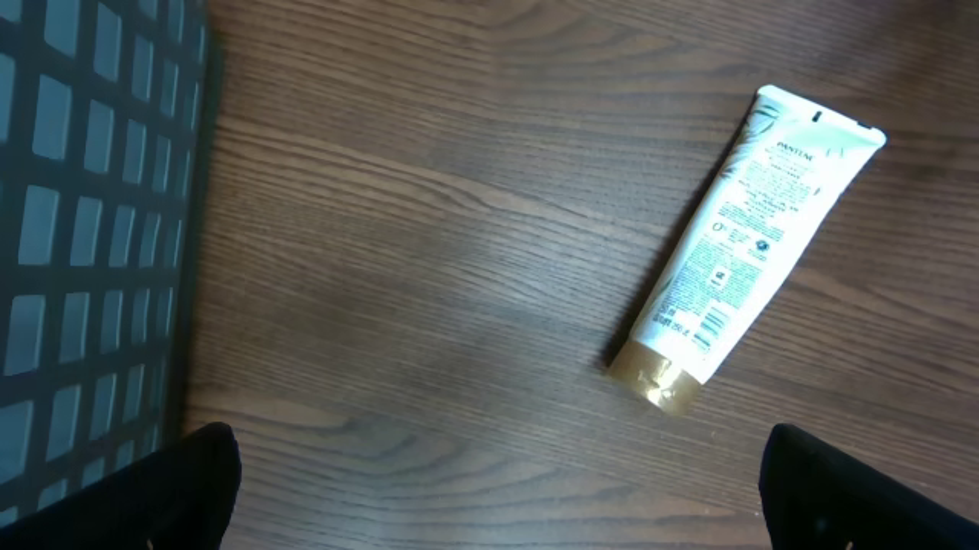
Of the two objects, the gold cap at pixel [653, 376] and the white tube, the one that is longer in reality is the white tube.
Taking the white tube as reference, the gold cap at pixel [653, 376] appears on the left side in the photo.
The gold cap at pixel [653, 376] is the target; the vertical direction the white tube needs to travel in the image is down.
